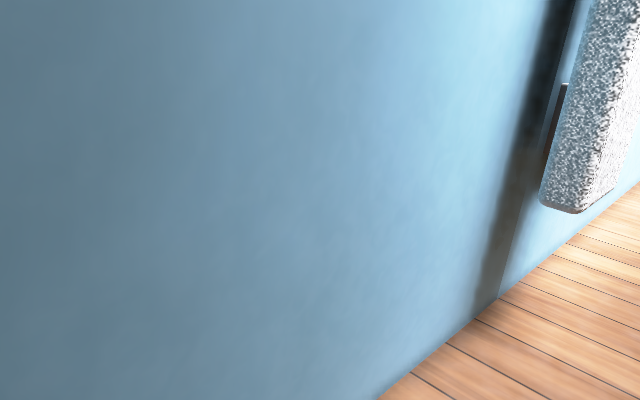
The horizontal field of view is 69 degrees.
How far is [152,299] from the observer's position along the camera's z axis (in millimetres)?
375

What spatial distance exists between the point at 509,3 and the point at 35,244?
675mm

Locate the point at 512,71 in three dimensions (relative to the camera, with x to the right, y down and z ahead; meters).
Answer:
(0.314, -0.210, 0.765)

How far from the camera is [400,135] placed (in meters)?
0.573

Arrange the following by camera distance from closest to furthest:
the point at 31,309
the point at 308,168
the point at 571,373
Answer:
the point at 31,309, the point at 308,168, the point at 571,373

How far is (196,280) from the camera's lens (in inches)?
15.86

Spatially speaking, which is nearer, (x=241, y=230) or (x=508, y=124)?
(x=241, y=230)

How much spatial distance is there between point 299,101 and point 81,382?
0.288m

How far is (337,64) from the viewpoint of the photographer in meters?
0.451

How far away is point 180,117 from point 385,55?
0.253m

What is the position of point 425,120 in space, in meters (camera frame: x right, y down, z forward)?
(0.137, -0.103, 0.607)

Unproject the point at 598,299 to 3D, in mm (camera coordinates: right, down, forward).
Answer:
(687, 246, 1157)

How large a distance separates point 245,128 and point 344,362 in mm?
392

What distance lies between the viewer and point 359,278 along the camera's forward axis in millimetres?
605

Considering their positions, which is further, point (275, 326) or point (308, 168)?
point (275, 326)

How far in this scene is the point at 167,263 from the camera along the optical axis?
375mm

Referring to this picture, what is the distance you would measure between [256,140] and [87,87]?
14.6 cm

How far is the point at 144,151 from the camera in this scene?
33.1 centimetres

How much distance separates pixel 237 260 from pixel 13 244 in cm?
18.6

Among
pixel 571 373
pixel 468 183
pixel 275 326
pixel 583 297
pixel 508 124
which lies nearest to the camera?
pixel 275 326

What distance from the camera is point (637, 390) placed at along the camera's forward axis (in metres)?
0.850

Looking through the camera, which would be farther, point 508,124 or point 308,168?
point 508,124

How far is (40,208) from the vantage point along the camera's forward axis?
291 mm
